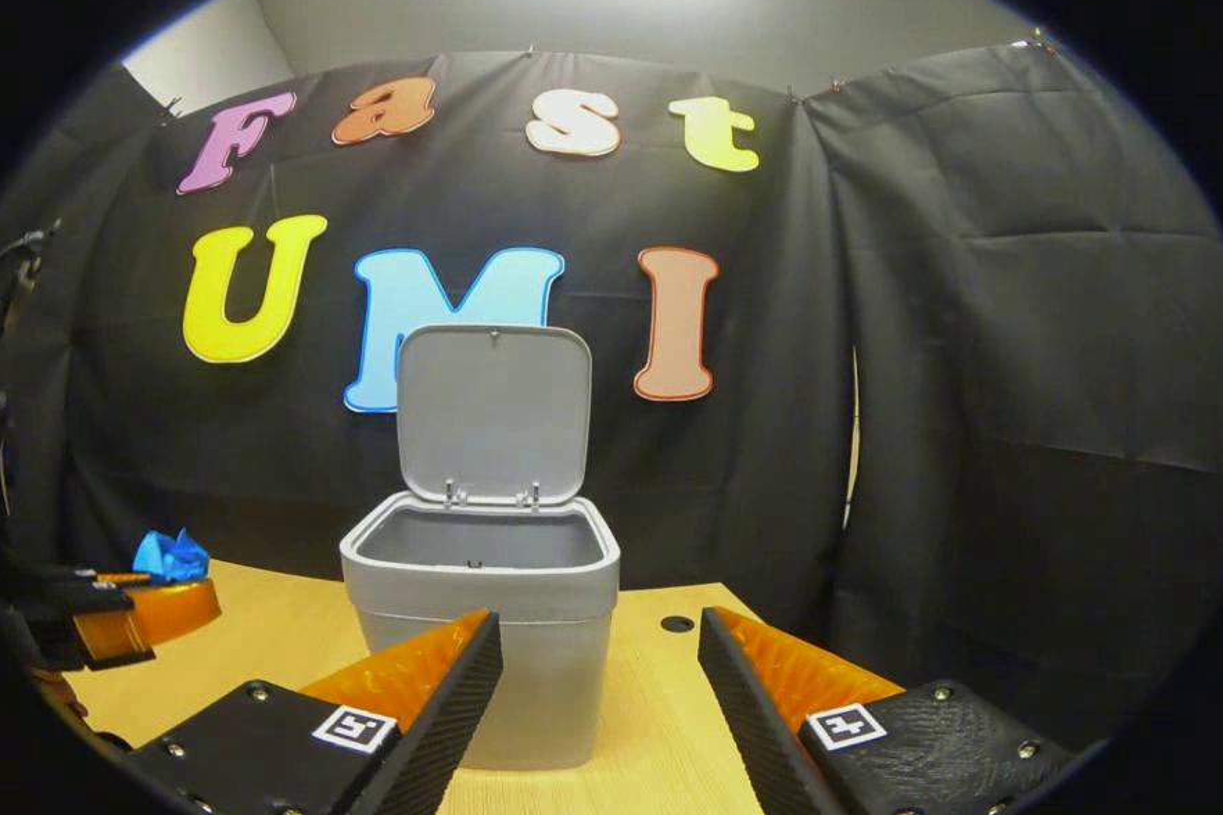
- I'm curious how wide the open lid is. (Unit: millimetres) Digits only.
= 196
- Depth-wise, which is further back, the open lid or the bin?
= open lid
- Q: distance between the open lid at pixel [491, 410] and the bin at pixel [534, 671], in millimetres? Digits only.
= 274
